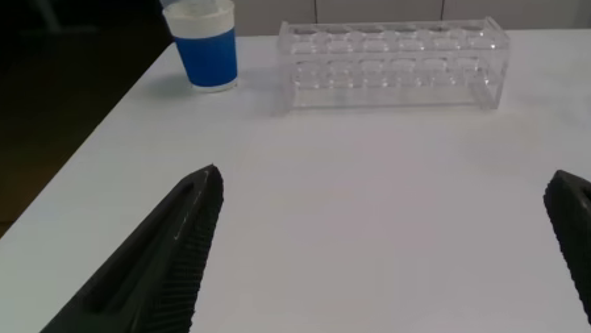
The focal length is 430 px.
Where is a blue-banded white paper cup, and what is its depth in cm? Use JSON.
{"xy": [203, 33], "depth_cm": 45.9}
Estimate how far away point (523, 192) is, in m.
0.35
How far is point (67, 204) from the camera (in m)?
0.35
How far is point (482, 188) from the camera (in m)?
0.36
